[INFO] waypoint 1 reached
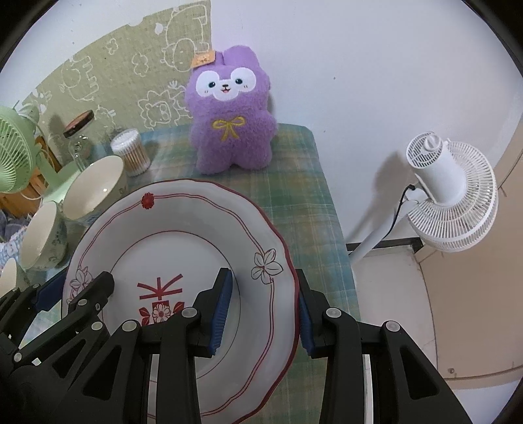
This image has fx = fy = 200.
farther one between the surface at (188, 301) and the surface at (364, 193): The surface at (364, 193).
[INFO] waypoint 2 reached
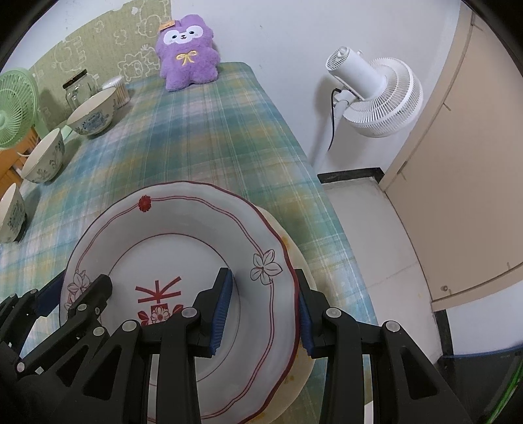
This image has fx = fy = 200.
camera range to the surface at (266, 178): 22 cm.
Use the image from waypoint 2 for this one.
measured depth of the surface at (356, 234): 99 cm.
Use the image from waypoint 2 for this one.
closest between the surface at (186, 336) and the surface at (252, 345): The surface at (186, 336).
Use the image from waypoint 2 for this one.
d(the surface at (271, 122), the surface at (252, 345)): 28 cm.
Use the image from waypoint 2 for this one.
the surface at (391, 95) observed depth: 35 cm.
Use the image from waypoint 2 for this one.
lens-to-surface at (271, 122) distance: 27 cm.
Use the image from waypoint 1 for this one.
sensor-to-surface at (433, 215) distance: 34 cm.
